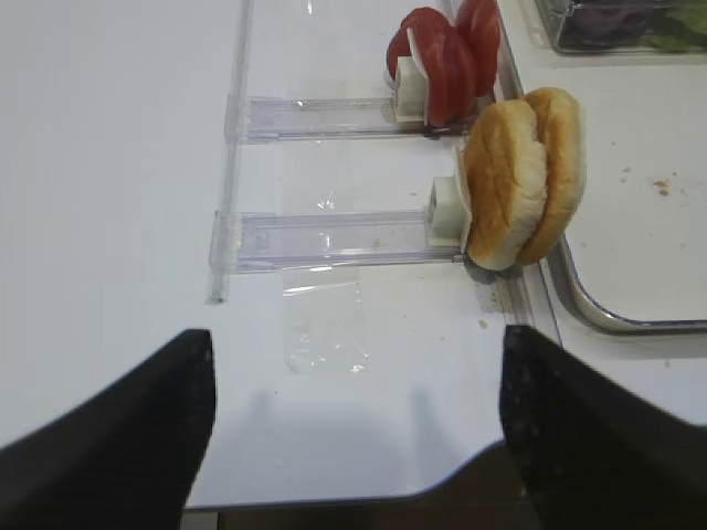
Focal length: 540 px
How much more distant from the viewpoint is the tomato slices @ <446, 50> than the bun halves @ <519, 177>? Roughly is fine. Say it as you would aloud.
eighty-three millimetres
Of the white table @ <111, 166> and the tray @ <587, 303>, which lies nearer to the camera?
the tray
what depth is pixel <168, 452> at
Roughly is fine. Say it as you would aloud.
ninety-five millimetres
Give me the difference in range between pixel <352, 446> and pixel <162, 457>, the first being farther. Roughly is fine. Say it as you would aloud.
one hundred sixty-eight millimetres
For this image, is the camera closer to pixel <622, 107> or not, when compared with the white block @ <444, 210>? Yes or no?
no
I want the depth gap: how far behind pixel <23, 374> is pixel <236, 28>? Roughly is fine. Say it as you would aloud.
one hundred fifty-four millimetres
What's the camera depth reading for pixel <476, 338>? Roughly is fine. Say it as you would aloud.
two hundred ninety-two millimetres
